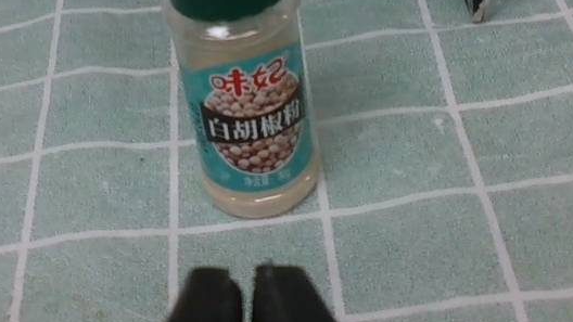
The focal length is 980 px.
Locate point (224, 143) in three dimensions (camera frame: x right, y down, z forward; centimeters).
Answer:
(-1.9, -0.5, 29.1)

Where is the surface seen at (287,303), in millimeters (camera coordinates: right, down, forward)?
(0, 15, 104)

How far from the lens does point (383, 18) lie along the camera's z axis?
1.220 feet

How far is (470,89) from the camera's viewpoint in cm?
34.1

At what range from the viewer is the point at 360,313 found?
282 mm

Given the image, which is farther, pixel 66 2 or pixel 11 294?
pixel 66 2

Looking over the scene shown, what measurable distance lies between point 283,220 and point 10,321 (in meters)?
0.088

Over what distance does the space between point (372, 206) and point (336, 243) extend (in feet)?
0.059

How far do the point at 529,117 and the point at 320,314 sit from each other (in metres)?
0.242

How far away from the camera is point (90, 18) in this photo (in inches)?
15.38

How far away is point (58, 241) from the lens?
1.021 ft

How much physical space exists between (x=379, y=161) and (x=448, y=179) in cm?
2.3

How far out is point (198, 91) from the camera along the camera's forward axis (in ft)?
0.916

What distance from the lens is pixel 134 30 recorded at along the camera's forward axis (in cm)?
38.4

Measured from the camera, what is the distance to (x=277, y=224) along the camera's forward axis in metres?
0.307

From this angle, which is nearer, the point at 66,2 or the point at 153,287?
the point at 153,287

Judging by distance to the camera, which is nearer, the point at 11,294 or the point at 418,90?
the point at 11,294

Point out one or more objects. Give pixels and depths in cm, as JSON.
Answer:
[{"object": "jar", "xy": [240, 50], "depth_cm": 26.5}]
